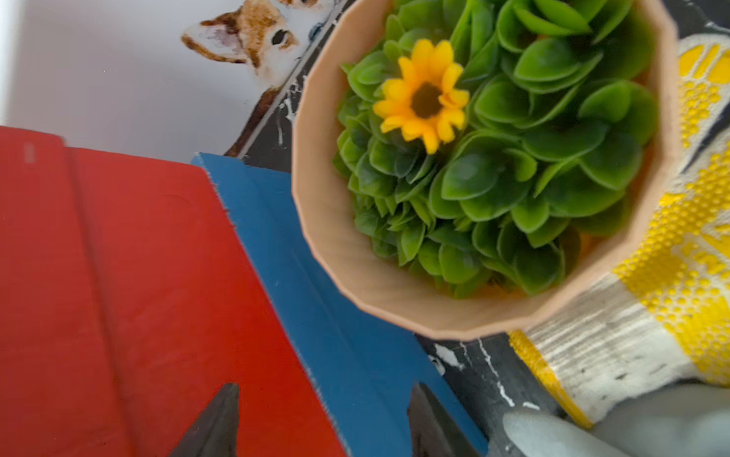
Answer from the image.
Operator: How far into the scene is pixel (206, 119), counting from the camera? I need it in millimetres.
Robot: ~351 millimetres.
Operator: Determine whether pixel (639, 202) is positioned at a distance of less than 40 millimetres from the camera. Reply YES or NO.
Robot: NO.
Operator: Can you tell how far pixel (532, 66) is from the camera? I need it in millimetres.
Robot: ~110 millimetres.
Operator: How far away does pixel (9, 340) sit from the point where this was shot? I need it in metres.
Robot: ~0.097 metres.
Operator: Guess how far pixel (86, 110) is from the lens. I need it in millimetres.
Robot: ~275 millimetres.
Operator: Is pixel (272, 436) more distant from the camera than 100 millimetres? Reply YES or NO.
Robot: YES.
